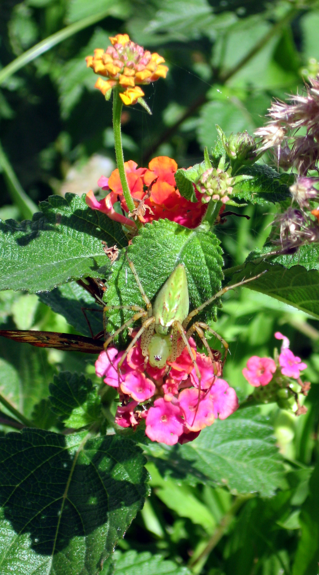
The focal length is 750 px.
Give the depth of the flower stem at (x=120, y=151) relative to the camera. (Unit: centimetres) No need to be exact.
15 cm
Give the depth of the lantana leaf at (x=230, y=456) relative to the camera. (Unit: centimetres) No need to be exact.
21 cm
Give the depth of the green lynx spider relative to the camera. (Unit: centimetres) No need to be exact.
15 cm
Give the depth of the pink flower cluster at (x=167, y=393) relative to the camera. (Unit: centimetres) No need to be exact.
15 cm
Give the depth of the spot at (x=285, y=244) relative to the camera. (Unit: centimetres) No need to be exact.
15 cm
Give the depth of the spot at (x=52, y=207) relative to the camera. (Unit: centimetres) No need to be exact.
17 cm
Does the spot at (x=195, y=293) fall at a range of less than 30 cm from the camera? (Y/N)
Y
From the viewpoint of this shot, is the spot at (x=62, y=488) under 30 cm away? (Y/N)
Y
